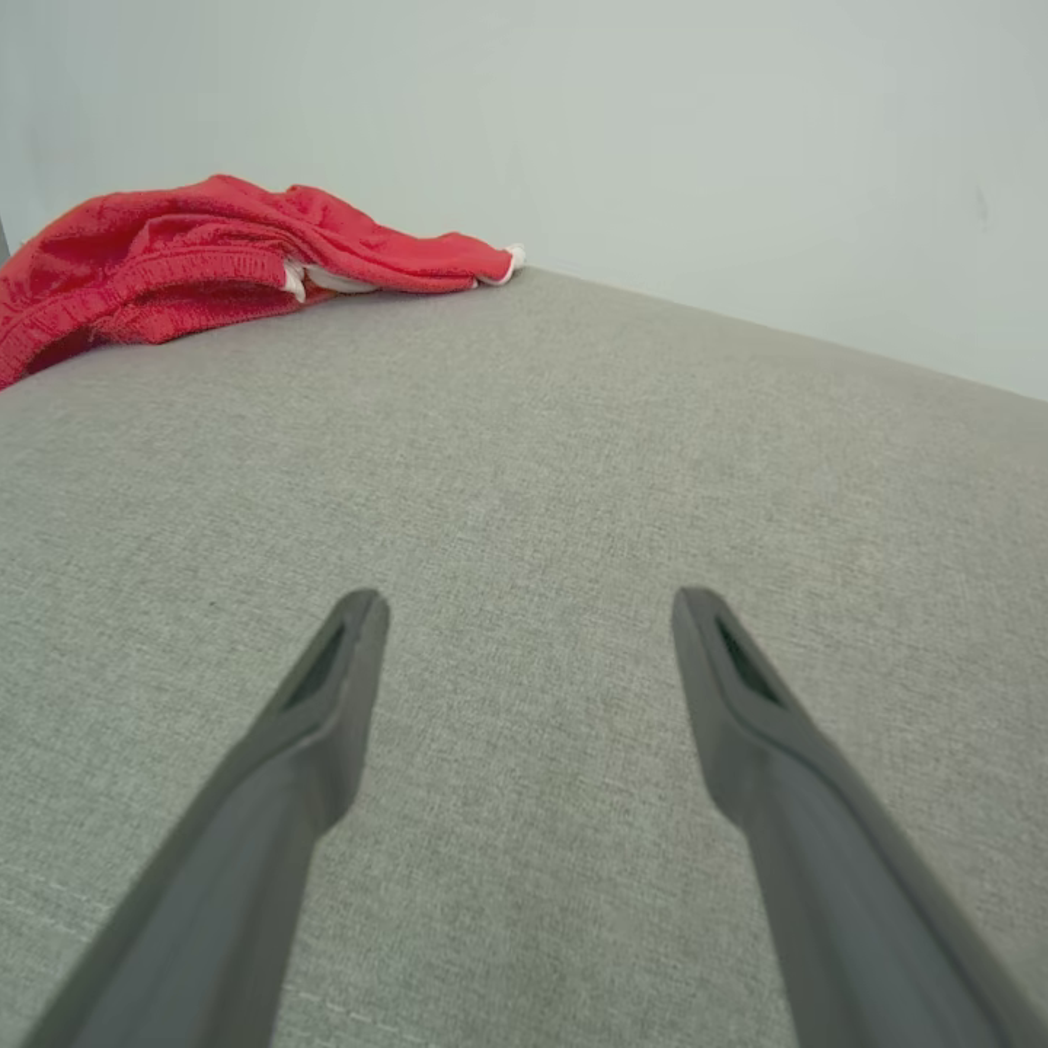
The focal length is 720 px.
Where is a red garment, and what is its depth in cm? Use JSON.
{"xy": [152, 267], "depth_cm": 33.0}
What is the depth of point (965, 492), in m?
0.295
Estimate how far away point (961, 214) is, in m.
0.616
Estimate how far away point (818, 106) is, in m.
0.607
